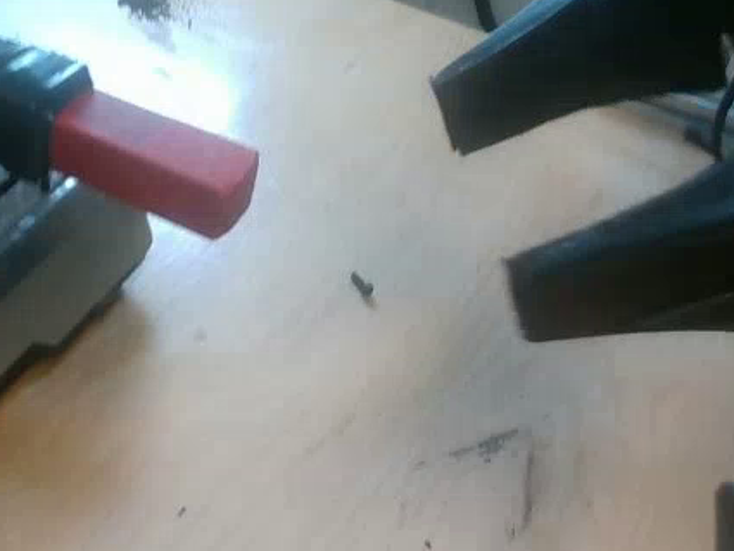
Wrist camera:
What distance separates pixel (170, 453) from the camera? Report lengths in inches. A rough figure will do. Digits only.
14
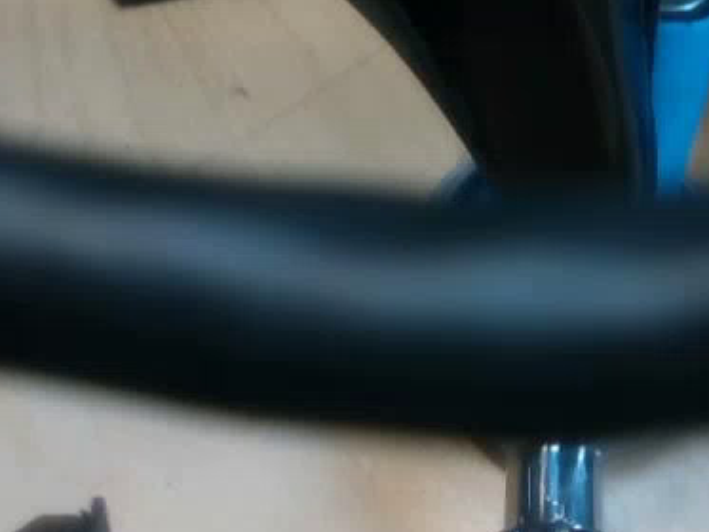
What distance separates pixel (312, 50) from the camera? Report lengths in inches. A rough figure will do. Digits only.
12
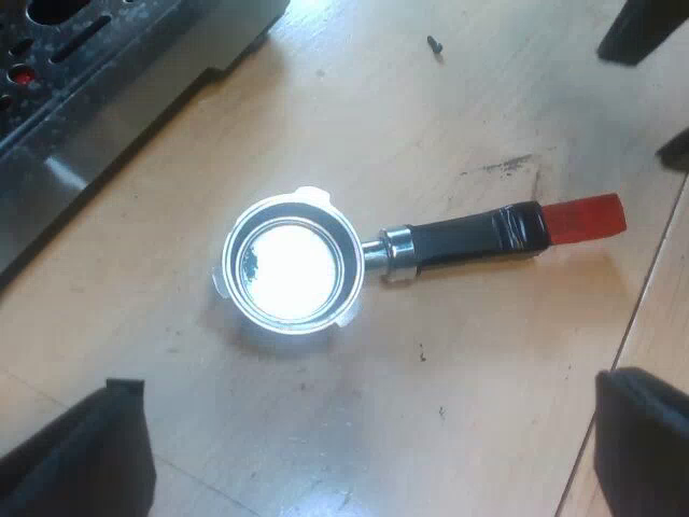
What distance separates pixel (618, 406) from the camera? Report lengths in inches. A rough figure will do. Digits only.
4
